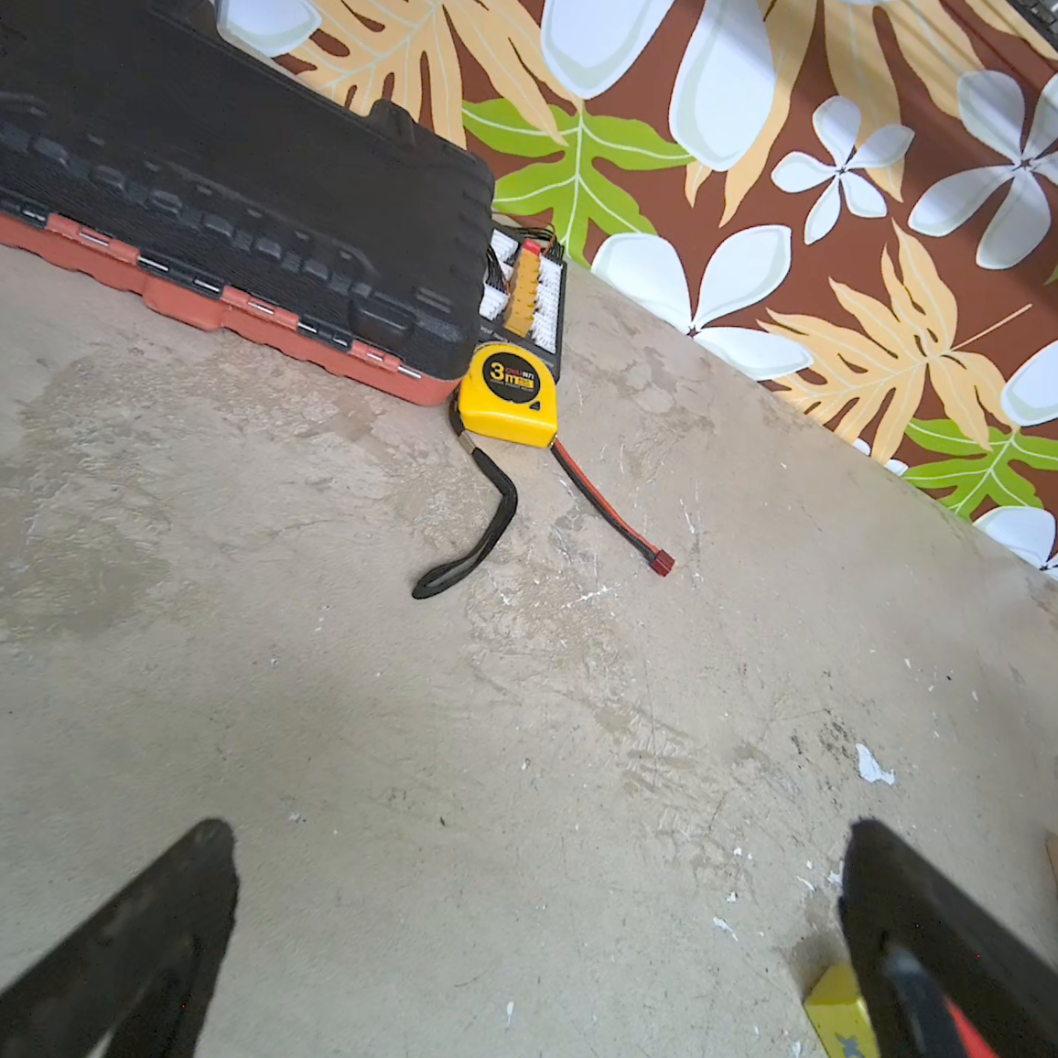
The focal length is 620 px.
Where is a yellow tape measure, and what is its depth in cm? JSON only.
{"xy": [502, 404], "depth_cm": 34.2}
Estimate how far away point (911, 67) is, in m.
0.438
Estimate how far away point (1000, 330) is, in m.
0.547
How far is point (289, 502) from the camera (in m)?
0.273
